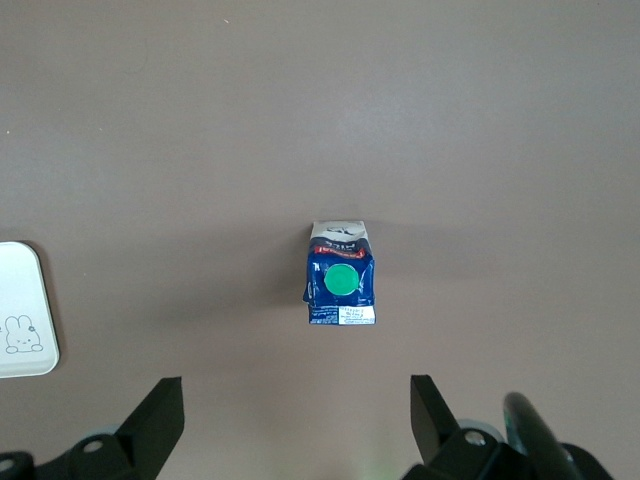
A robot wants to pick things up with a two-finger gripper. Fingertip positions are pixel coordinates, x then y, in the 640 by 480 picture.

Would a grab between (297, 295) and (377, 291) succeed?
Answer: Yes

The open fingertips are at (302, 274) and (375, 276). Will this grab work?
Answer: Yes

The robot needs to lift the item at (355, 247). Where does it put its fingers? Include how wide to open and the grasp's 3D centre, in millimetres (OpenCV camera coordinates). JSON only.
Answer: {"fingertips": [[298, 277], [379, 280]], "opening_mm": 90, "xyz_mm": [19, 42, 429]}

